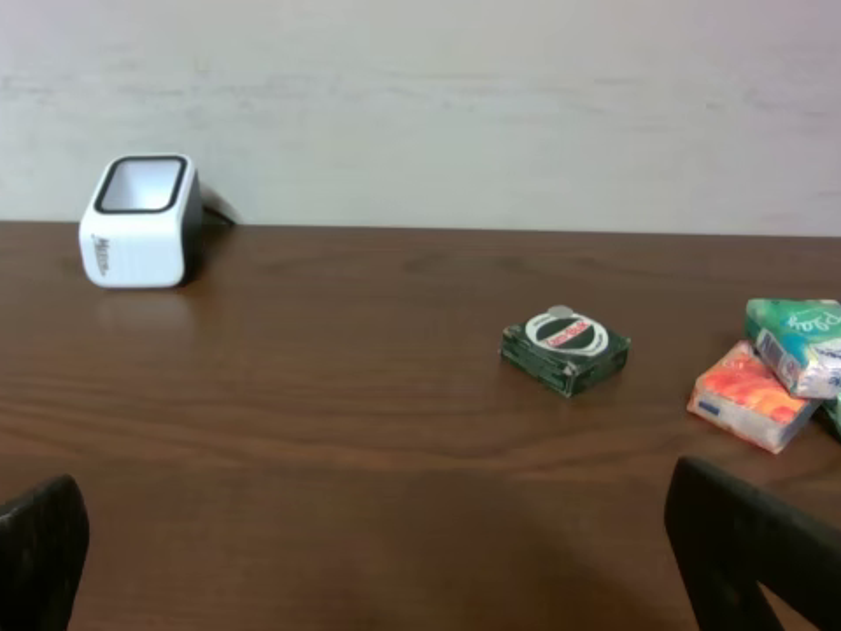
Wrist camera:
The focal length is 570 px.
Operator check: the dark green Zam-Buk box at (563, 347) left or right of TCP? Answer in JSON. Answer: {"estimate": "right"}
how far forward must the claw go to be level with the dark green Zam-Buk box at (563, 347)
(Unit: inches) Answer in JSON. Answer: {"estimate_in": 10.6}
